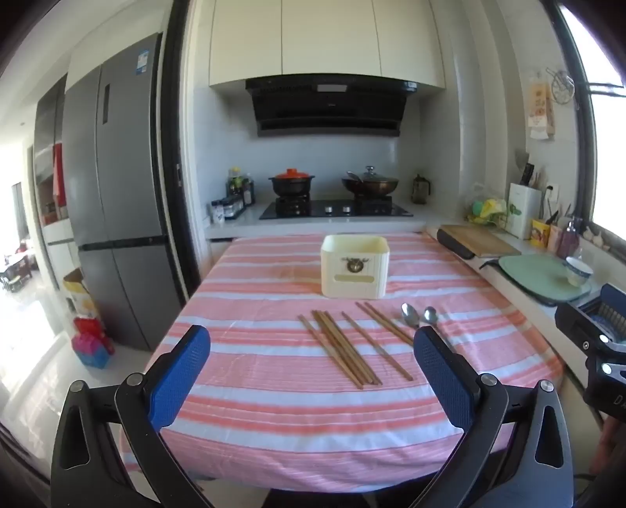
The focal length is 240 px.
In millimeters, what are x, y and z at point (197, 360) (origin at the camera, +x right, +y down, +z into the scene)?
(-51, 46, 93)

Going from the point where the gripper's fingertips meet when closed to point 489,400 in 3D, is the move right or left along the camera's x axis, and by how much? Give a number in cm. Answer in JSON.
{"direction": "right", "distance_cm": 5.9}

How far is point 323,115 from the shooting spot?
122.2cm

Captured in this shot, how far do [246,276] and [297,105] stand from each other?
1.029 meters

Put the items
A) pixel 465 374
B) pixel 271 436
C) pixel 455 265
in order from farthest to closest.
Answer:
1. pixel 455 265
2. pixel 271 436
3. pixel 465 374

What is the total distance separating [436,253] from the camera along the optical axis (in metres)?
0.824

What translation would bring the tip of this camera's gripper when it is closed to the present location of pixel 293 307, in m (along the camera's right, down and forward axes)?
(-0.041, 0.080, 0.433)

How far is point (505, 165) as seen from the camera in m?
0.824

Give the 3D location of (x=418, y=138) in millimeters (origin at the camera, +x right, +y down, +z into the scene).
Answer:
(733, -823, 1385)

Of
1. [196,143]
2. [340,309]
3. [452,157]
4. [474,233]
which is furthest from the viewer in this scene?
[452,157]

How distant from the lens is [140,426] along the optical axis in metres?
0.044

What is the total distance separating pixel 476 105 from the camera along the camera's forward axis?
85.2cm

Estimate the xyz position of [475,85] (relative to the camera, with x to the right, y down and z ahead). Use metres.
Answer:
(0.874, -0.920, 0.803)

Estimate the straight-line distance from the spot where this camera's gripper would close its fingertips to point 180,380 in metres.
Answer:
0.076

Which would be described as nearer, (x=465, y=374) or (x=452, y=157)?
(x=465, y=374)

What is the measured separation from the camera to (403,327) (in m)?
0.478

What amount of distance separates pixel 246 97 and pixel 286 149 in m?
0.466

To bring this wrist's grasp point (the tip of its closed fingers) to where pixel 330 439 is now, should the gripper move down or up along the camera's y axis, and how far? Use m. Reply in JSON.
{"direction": "down", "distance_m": 0.210}

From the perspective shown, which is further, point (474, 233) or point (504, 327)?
point (474, 233)

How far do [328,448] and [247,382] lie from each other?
0.575ft

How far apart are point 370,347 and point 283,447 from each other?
0.250 meters

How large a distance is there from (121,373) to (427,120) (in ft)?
8.487

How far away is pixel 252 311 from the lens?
553 mm

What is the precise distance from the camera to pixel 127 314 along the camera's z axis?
117.5cm

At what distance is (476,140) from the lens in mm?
933

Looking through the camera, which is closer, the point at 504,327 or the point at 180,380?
the point at 180,380

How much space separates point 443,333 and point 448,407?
447 millimetres
